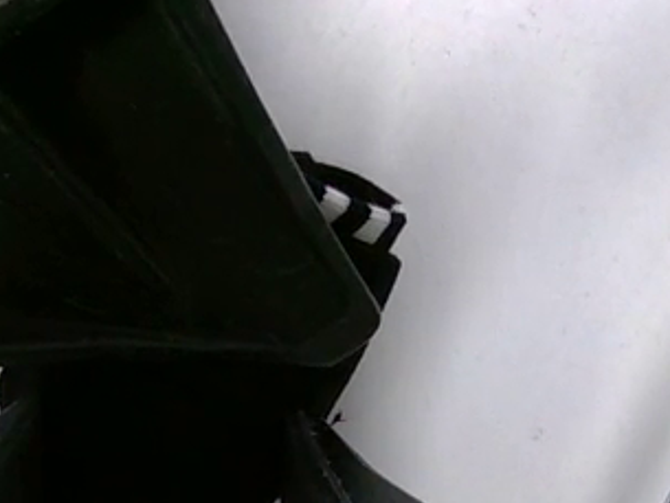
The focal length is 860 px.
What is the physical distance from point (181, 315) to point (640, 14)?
0.115 m

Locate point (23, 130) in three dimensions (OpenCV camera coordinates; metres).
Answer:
(-0.033, -0.013, 0.089)

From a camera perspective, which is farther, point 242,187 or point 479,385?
point 479,385

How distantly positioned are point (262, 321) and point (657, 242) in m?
0.090

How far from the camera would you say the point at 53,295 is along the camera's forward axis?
106 mm

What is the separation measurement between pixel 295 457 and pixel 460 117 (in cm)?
8.1

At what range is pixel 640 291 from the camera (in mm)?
175

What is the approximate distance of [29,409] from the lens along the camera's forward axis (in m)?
0.128

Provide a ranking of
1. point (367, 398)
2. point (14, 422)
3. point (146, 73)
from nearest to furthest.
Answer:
point (146, 73) < point (14, 422) < point (367, 398)

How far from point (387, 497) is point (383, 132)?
0.085m

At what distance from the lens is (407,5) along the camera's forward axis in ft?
0.560

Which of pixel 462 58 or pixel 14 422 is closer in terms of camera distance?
pixel 14 422

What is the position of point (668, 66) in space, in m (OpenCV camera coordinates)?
(0.064, -0.035, 0.181)

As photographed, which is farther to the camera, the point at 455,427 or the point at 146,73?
the point at 455,427

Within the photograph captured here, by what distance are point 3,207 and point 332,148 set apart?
80mm

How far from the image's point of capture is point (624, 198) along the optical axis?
0.579ft

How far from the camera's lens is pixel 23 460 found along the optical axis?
0.114 metres

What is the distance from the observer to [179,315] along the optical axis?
11.7 centimetres

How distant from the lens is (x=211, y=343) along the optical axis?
122 millimetres

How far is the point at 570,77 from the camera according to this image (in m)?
0.176

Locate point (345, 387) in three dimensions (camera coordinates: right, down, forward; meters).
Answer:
(0.002, 0.026, 0.162)

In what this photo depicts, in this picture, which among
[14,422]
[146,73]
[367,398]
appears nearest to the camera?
[146,73]
